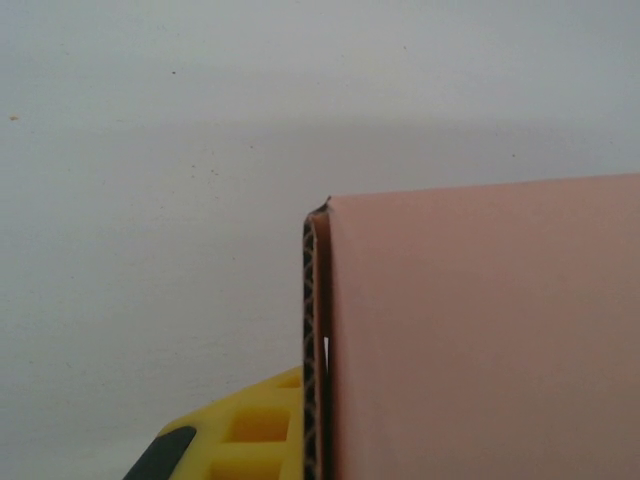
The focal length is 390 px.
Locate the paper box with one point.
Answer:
(480, 331)

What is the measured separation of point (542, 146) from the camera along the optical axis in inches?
11.39

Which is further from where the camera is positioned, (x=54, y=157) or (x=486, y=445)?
(x=54, y=157)

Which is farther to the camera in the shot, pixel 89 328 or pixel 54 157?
pixel 54 157

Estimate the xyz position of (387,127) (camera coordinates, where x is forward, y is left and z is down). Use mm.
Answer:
(254, -46, -73)

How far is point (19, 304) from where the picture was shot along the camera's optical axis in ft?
0.52

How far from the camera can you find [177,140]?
20.9 cm

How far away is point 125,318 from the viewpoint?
6.59 inches

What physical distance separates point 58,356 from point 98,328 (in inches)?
0.67

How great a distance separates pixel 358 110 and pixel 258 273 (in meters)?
0.13

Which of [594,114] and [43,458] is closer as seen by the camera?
[43,458]

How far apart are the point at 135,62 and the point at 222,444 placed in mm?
230

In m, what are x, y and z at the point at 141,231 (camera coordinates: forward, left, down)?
(0.185, 0.083, -0.004)

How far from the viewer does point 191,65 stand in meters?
0.23

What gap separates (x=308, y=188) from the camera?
0.716 feet

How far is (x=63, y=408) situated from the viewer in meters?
0.15

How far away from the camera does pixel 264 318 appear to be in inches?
7.19

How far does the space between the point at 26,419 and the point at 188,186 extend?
0.12 metres
